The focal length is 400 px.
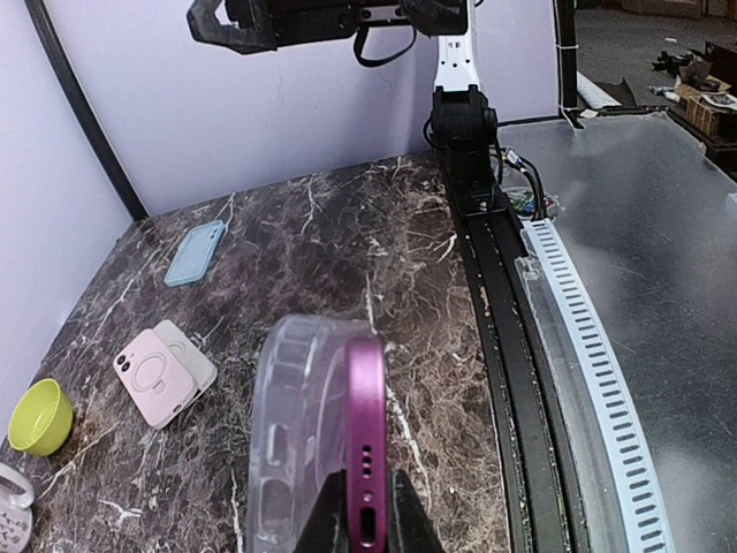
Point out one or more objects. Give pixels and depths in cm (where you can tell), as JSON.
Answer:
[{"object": "pale blue case", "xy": [194, 251], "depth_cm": 63.2}, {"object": "clear phone case", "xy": [288, 426]}]

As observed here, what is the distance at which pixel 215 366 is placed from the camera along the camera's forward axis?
425 millimetres

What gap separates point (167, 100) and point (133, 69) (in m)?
0.110

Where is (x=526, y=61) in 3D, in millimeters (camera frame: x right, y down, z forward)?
(320, -412, 629)

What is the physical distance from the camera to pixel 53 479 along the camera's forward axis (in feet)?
1.143

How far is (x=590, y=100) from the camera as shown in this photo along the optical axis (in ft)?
7.755

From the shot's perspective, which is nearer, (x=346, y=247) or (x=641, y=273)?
(x=641, y=273)

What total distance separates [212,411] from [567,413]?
0.349 m

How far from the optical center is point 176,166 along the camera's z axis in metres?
0.826

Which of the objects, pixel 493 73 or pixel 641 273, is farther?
pixel 493 73

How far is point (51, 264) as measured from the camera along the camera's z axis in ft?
2.029

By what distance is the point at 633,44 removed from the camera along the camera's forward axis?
11.083ft

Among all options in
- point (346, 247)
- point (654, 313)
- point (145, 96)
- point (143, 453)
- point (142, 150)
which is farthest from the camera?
point (142, 150)

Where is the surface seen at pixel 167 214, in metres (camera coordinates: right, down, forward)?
(-0.424, -0.140, 0.800)

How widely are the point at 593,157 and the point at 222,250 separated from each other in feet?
2.091

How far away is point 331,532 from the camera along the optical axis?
0.064 meters

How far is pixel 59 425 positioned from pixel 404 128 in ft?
2.505

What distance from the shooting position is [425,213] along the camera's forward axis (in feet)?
1.807
